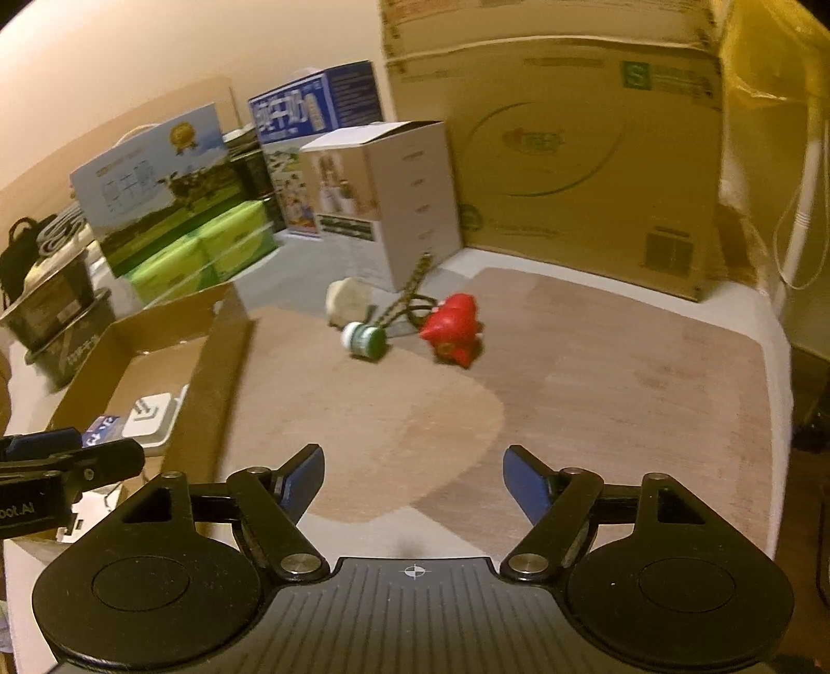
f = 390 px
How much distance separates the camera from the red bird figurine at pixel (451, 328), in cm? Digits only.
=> 32.9
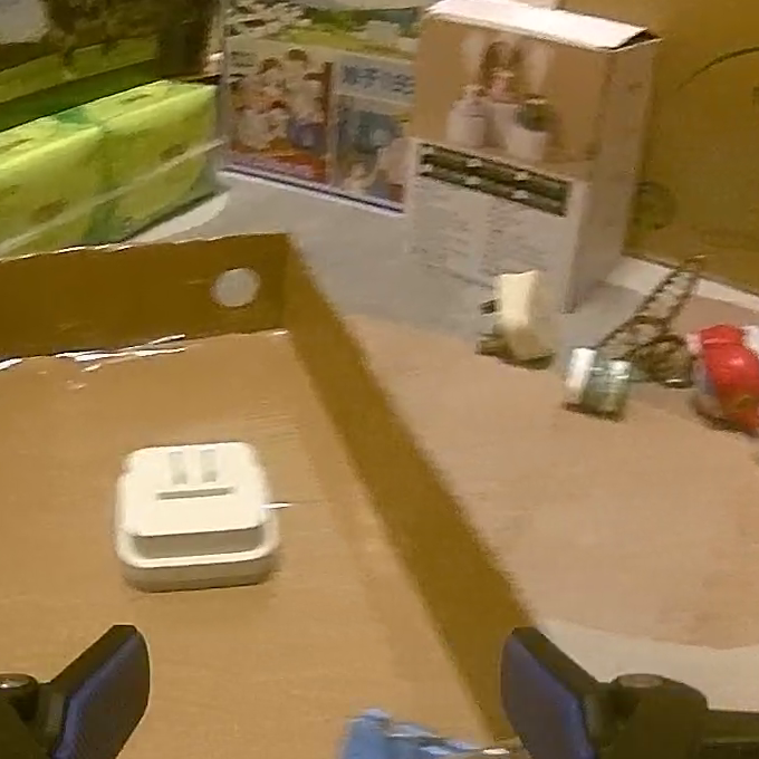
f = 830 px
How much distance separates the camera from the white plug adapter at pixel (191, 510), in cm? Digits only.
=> 32.5
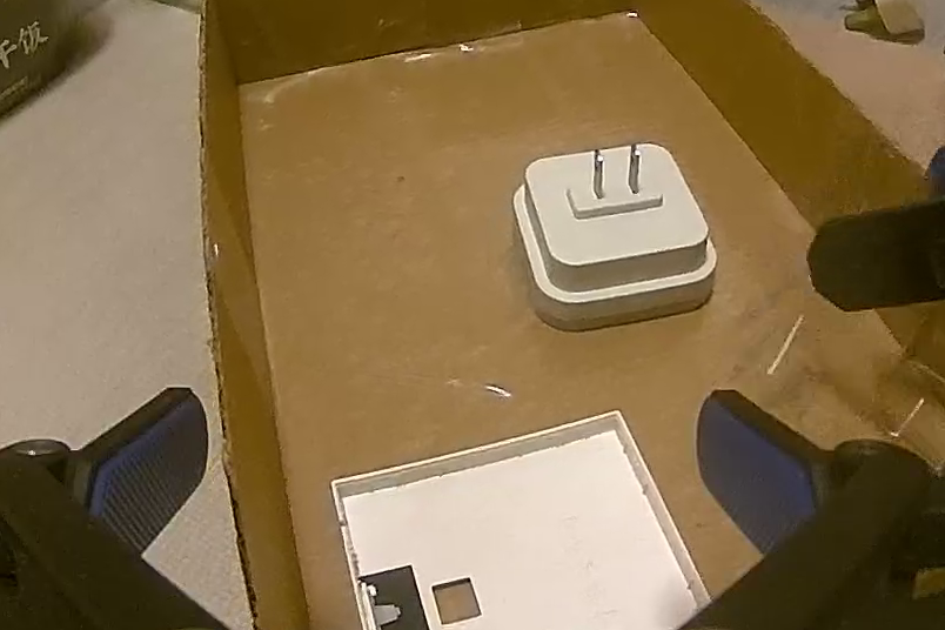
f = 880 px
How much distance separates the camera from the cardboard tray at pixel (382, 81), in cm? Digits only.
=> 41.1
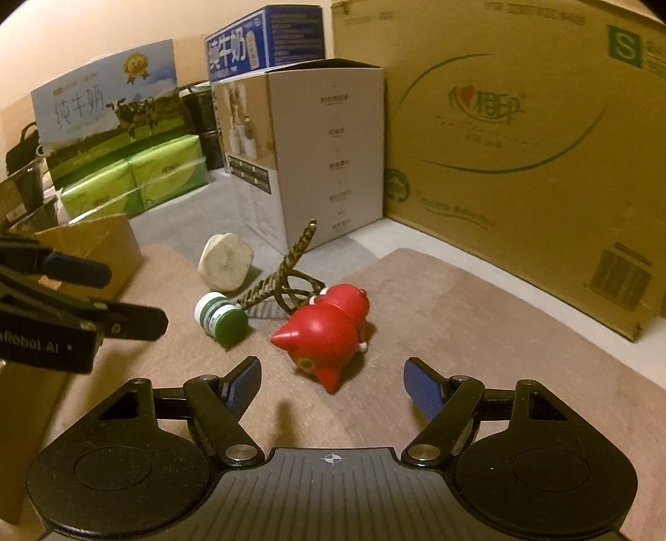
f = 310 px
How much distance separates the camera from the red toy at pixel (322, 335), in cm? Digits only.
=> 18.2
